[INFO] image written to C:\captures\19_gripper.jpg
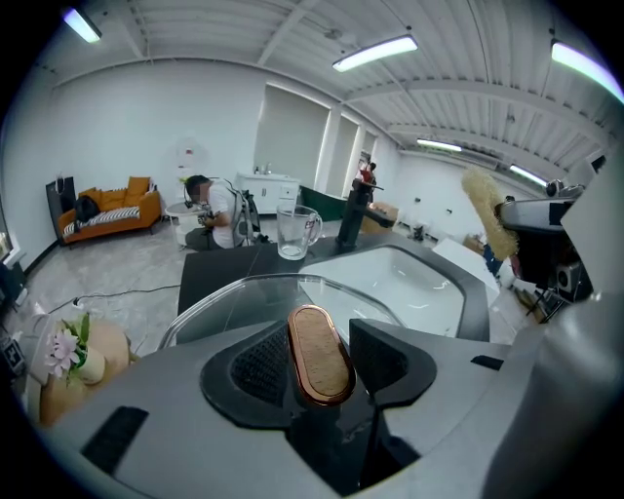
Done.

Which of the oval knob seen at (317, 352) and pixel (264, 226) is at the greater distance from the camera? pixel (264, 226)
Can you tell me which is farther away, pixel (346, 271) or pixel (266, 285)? pixel (346, 271)
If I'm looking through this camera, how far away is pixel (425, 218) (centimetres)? 428 cm
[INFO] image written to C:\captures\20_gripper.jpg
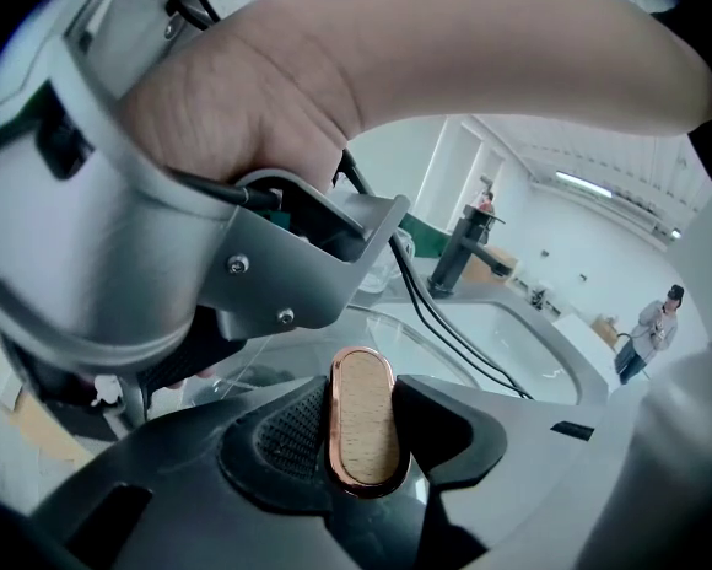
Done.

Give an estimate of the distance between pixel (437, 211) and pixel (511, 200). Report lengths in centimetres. 229 cm
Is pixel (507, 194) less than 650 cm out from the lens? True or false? true
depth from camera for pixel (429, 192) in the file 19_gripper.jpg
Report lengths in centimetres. 402 cm
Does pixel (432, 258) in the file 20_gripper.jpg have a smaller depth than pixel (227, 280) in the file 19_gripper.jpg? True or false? false
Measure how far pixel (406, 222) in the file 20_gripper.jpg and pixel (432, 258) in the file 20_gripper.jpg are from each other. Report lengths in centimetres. 89 cm
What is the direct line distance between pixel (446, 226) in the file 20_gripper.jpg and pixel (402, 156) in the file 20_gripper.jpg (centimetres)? 178 cm
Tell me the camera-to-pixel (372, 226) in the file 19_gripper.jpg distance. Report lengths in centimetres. 305 cm
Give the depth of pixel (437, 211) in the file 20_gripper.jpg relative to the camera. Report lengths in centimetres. 340 cm
